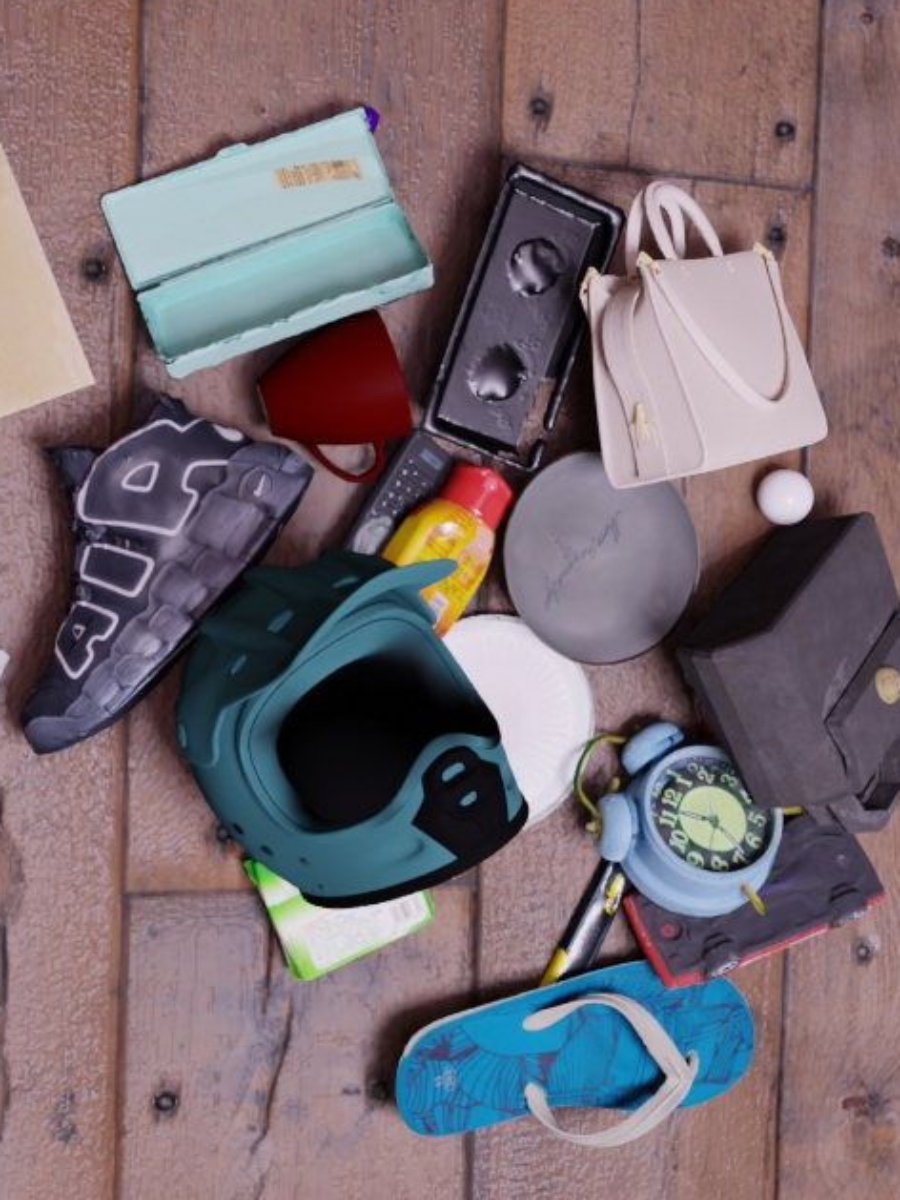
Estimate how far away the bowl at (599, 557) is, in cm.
122.8
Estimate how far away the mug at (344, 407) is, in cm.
115.8
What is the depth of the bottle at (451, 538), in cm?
119.5
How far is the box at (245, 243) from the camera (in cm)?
114.4
